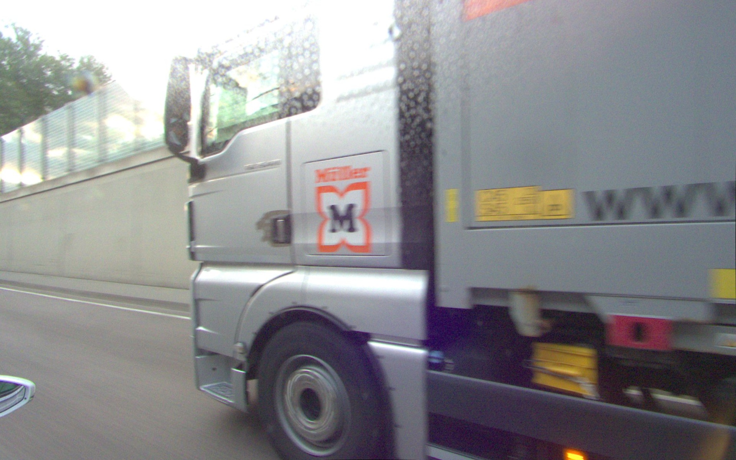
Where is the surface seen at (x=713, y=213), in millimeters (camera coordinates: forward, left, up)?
(1302, -1192, 79)

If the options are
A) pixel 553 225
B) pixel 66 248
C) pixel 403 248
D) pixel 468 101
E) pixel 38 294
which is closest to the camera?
pixel 553 225

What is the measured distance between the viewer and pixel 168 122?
257 cm

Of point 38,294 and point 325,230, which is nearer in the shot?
point 325,230

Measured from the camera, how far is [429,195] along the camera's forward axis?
1.94 m

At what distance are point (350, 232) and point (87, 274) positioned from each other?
49.1 feet

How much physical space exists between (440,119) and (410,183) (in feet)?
1.27

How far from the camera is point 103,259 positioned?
12736 millimetres

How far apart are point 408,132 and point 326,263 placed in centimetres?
84

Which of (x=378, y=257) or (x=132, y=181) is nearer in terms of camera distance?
(x=378, y=257)

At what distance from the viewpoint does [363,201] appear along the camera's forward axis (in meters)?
2.06

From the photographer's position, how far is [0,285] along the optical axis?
12.5 meters

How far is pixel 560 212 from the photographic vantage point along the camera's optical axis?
5.16 feet

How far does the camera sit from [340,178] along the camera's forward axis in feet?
6.98

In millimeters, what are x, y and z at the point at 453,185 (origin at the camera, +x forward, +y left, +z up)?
(1733, -391, 227)

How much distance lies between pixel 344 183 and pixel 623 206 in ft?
4.50

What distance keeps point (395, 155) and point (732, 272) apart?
1.42m

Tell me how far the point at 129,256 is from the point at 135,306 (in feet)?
14.5

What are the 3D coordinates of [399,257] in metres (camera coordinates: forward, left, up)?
(2.05, -0.17, -0.11)

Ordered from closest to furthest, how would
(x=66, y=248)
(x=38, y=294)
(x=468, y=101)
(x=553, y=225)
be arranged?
(x=553, y=225), (x=468, y=101), (x=38, y=294), (x=66, y=248)

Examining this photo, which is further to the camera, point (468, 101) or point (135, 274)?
point (135, 274)

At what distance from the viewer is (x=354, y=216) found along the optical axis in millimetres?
2053

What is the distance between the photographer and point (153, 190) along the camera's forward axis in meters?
11.4
